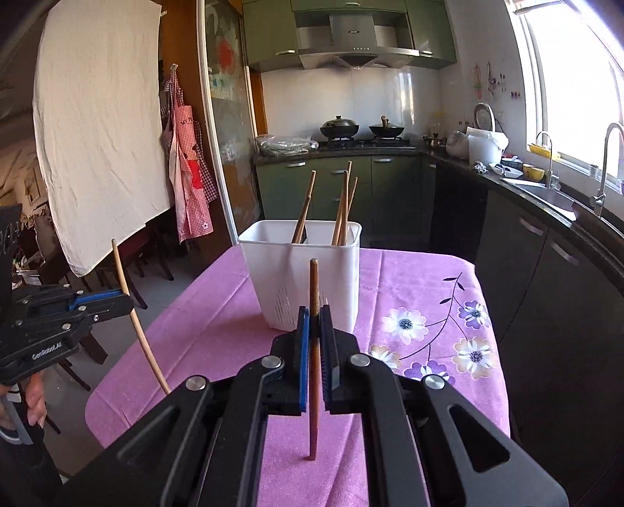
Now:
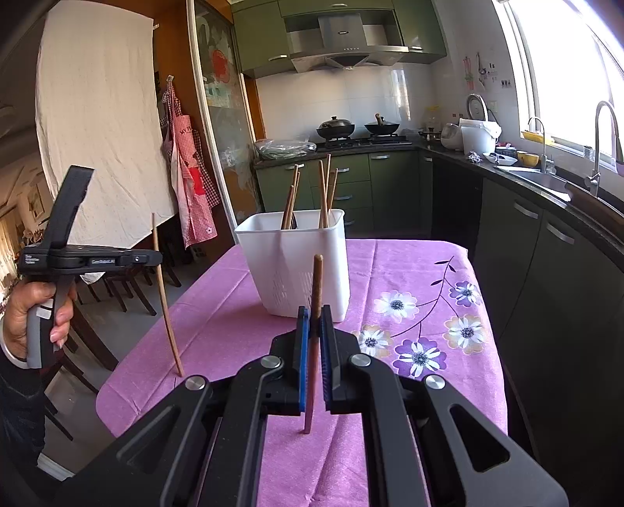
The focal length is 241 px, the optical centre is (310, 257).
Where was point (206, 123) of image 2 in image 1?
[207, 115]
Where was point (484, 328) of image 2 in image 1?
[492, 352]
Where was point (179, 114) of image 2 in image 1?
[181, 103]
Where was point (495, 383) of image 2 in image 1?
[501, 409]
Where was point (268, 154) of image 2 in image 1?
[268, 150]
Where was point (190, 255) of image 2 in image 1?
[185, 248]
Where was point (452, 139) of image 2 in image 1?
[458, 147]
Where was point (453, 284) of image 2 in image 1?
[462, 303]
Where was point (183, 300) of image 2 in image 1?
[176, 305]
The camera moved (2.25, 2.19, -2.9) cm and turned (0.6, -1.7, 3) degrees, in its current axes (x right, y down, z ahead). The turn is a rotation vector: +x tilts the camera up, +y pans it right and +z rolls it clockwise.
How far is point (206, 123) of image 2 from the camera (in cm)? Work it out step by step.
In image 1: (207, 115)
Lens distortion: too large to triangulate
Estimated depth ≈ 107.0 cm
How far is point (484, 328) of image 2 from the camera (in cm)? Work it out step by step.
In image 1: (492, 352)
Lens distortion: too large to triangulate
Estimated depth ≈ 27.0 cm
